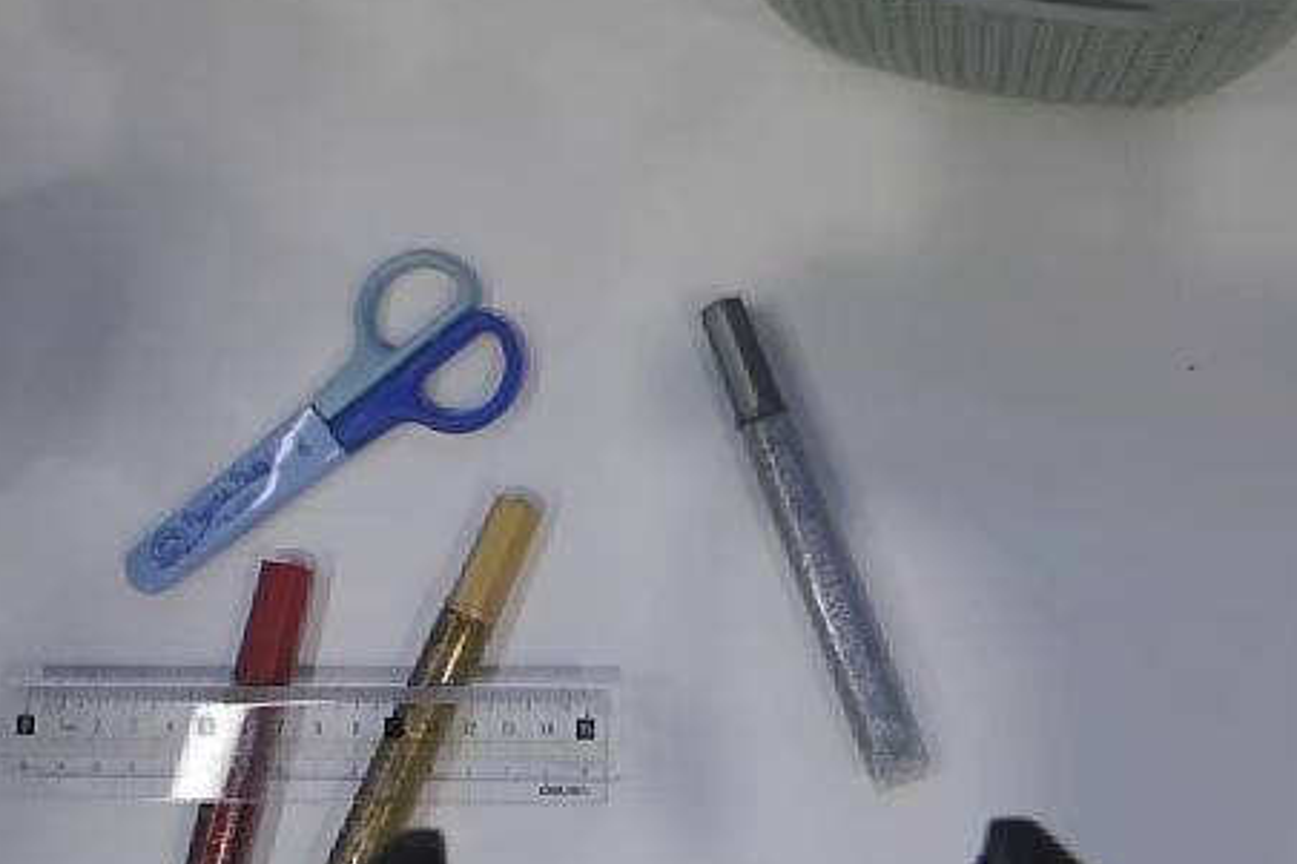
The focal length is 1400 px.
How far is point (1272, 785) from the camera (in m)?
0.339
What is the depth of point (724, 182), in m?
0.373
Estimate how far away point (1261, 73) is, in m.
0.354
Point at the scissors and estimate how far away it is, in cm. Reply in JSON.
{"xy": [377, 391], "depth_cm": 37.6}
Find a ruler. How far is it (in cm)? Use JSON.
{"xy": [90, 730], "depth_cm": 38.1}
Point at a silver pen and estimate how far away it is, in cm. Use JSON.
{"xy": [873, 701], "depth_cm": 34.5}
